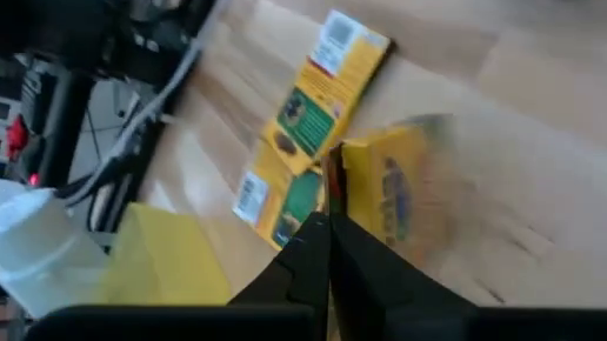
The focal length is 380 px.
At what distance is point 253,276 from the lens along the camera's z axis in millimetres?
322

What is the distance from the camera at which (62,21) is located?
385 millimetres

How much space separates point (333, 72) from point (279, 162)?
0.271ft

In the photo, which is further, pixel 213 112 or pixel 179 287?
pixel 213 112

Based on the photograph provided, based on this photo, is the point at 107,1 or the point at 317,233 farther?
the point at 107,1

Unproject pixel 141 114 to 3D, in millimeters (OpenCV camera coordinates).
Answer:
(-217, -75, 500)

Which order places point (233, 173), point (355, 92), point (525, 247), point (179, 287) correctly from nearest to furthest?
point (525, 247) → point (355, 92) → point (179, 287) → point (233, 173)

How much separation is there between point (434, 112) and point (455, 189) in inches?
1.88

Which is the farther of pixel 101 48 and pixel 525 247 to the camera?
pixel 101 48

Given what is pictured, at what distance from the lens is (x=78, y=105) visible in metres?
0.859

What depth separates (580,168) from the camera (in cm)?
16.7

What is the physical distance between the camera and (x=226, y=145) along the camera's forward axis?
1.281ft

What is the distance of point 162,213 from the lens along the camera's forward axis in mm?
379

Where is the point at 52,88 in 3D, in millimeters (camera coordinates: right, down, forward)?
(-622, -202, 912)

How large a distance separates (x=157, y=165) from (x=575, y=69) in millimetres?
474

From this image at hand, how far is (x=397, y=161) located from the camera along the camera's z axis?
0.145 meters

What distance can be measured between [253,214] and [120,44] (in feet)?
0.952

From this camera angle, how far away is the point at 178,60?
482 mm

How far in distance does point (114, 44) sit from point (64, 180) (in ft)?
1.852

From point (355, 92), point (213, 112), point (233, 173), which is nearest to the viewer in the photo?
point (355, 92)

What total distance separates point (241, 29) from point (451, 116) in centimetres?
27.3

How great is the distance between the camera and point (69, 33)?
1.298 ft

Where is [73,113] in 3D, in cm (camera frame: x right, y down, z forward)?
(-53.1, -13.2, 85.4)
